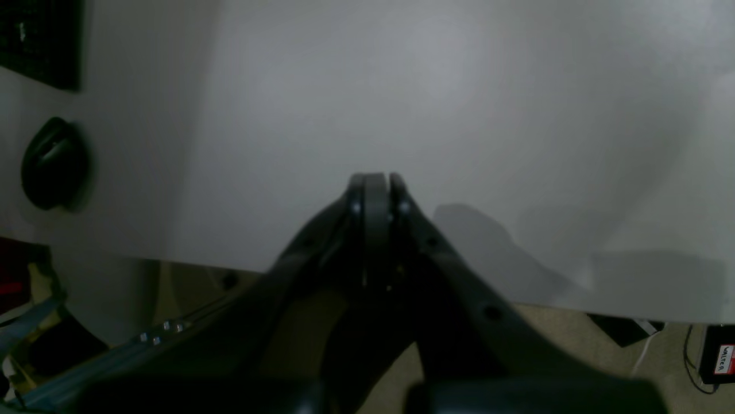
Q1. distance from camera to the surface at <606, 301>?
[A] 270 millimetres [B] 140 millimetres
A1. B

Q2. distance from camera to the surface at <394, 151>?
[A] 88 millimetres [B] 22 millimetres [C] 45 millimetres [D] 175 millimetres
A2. D

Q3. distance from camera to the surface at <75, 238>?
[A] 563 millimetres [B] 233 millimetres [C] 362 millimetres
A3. C

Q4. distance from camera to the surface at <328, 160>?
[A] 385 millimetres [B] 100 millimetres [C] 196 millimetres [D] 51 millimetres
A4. C

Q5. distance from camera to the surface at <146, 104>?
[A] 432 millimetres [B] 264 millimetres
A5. B

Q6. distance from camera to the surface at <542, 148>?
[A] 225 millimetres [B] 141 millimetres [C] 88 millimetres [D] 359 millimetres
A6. B

